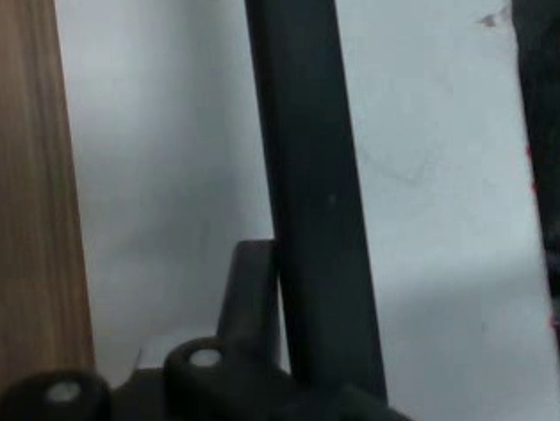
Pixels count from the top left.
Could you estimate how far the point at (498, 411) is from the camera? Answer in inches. About 10 in.
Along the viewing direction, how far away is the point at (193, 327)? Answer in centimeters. 25 cm from the camera.
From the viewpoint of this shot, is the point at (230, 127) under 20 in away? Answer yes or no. yes
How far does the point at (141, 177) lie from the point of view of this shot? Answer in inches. 10 in or so.
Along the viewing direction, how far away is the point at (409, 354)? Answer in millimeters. About 246 mm.
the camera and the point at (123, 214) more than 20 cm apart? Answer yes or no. yes
